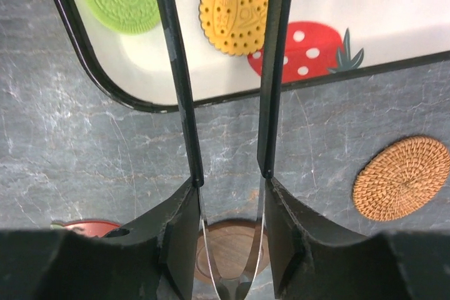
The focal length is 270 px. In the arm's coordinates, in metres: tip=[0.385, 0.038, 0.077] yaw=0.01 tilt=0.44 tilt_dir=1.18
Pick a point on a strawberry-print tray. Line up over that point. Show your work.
Strawberry-print tray: at (349, 34)
Spot straight below the gripper: (218, 132)
Gap right in the image ≈ 0.092 m
Gap up in the image ≈ 0.069 m
Image right, in the arm's axes = (cos(yaw), sin(yaw)) = (cos(0.01), sin(0.01)) = (1.000, 0.010)
Image up, in the arm's axes = (-sin(yaw), cos(yaw)) = (-0.010, 1.000)
Move = gap right × image right + gap up × image up = 0.092 × (1.000, 0.010) + 0.069 × (-0.010, 1.000) = (0.091, 0.070) m
Goal = tip + move = (0.385, 0.038) + (0.091, 0.070) = (0.476, 0.108) m
Distance to move = √(0.091² + 0.070²) = 0.115 m
Lined up to begin with (within 0.02 m)? 0.115 ≥ 0.02, so no
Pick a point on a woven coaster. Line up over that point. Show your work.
Woven coaster: at (402, 178)
Spot straight below the gripper: (218, 132)
Gap right in the image ≈ 0.173 m
Gap up in the image ≈ -0.058 m
Image right, in the arm's axes = (cos(yaw), sin(yaw)) = (cos(0.01), sin(0.01)) = (1.000, 0.010)
Image up, in the arm's axes = (-sin(yaw), cos(yaw)) = (-0.010, 1.000)
Move = gap right × image right + gap up × image up = 0.173 × (1.000, 0.010) + (-0.058) × (-0.010, 1.000) = (0.174, -0.056) m
Goal = tip + move = (0.385, 0.038) + (0.174, -0.056) = (0.559, -0.018) m
Distance to move = √(0.174² + (-0.056)²) = 0.183 m
Lined up to begin with (within 0.02 m)? 0.183 ≥ 0.02, so no
